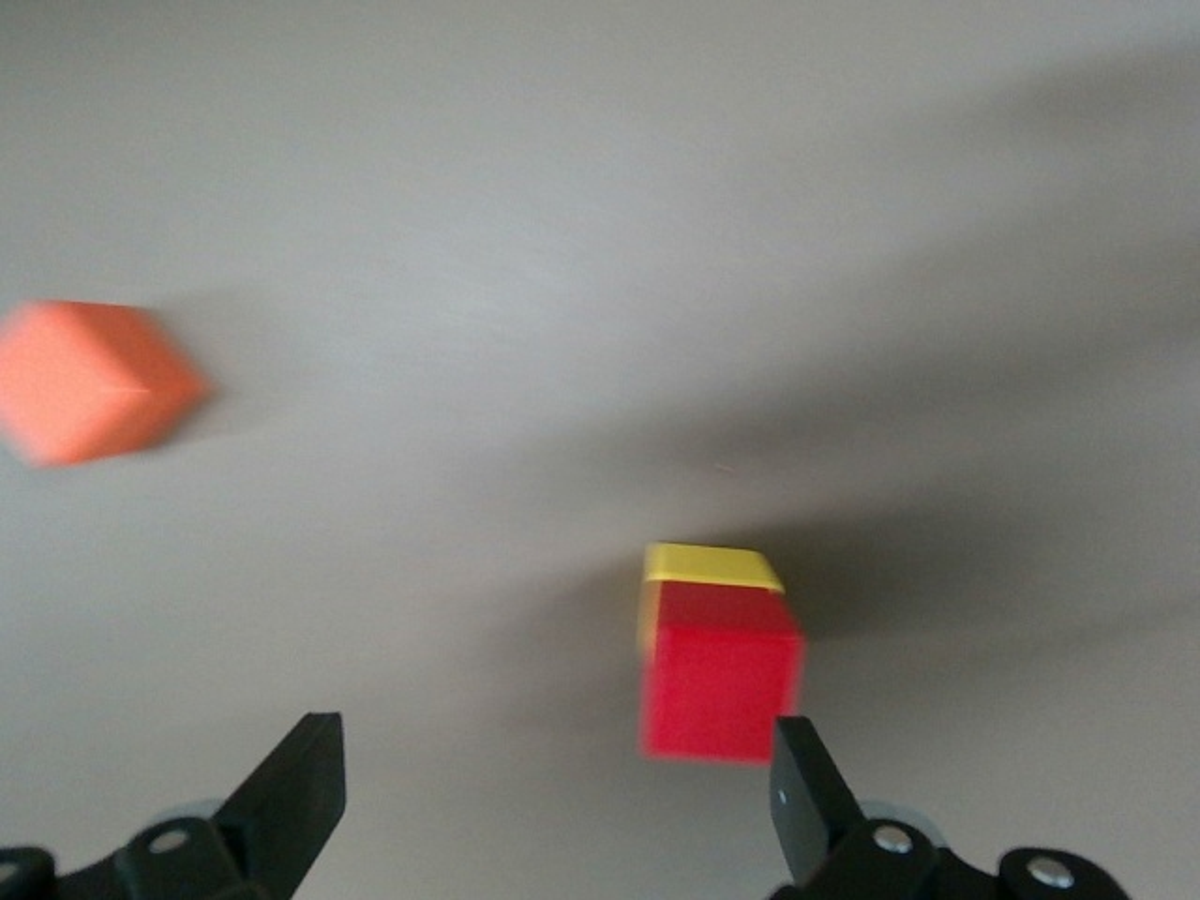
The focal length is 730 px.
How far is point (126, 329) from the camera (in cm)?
30.2
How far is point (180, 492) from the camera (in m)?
0.328
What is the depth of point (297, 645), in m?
0.340
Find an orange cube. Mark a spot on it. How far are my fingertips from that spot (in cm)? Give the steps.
Where the fingertips would meet: at (560, 732), depth: about 16.4 cm
Orange cube: at (98, 385), depth: about 28.4 cm
Forward = object depth - fingertip depth = 28.4 - 16.4 = 12.0 cm
Right of the fingertips: about -19.0 cm
Down from the fingertips: about -9.1 cm
Total distance = sqrt(forward^2 + right^2 + down^2) = sqrt(12.0^2 + (-19.0)^2 + (-9.1)^2) = 24.2 cm
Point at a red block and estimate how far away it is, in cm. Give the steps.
Pixel: (722, 670)
Edges: (717, 759), (729, 587)
Apparent span = sqrt((729 - 717)^2 + (759 - 587)^2) = 172 px
True span: about 6.0 cm
Depth = focal length * true span / apparent span = 730 * 6.0 / 172 = 25.5 cm
